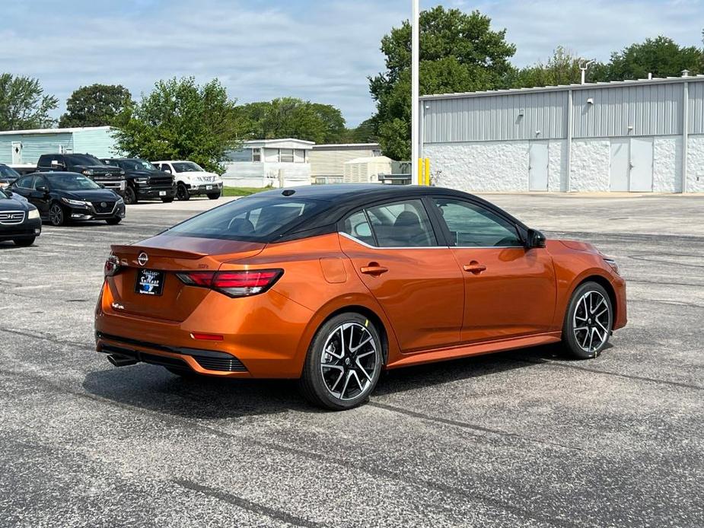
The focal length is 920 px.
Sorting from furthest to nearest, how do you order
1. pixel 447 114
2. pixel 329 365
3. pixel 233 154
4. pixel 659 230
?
pixel 233 154 → pixel 447 114 → pixel 659 230 → pixel 329 365

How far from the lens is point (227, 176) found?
64125 millimetres

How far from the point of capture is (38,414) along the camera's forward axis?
604 cm

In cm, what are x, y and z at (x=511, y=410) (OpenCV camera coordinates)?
(105, 96, 608)

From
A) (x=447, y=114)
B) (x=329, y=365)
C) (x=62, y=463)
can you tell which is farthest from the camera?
(x=447, y=114)

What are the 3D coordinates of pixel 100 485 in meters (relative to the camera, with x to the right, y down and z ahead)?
(-1.27, 1.11, 4.66)

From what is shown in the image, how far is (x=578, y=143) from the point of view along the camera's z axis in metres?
51.8

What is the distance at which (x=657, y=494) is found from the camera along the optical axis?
14.8 ft

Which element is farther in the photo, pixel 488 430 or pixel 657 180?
pixel 657 180

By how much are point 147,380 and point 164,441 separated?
5.55ft

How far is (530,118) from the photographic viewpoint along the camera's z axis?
53.8 metres

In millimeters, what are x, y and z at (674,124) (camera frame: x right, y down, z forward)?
(16936, -7330, 48500)

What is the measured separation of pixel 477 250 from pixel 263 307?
1.98 meters

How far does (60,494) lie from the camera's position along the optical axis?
4.54m

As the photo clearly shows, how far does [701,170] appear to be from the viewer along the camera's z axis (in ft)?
157

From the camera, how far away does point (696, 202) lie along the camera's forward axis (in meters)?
37.0

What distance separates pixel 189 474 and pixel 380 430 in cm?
131

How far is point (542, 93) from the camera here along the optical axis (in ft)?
175

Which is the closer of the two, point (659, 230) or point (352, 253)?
point (352, 253)

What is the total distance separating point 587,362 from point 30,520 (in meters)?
4.84

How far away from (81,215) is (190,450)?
69.2 ft

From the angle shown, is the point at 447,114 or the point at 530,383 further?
the point at 447,114

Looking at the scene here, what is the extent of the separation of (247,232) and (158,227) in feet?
62.0
